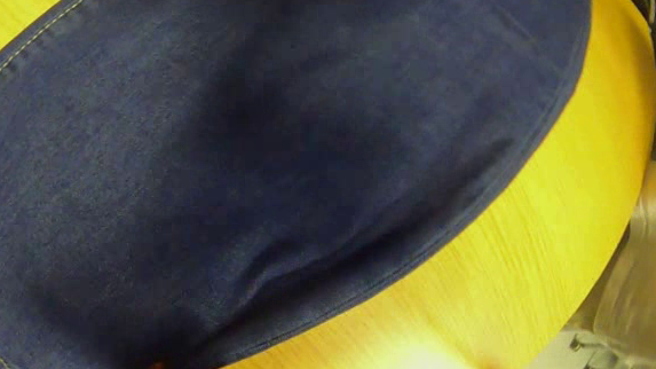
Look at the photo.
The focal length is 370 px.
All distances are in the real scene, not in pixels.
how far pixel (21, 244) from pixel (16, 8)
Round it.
0.12 m.
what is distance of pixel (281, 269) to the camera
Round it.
0.12 m.
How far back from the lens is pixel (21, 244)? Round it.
0.10 m.
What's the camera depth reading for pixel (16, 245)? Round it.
0.10 m.
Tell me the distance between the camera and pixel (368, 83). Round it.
0.14 m.
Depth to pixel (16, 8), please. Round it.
0.10 m.
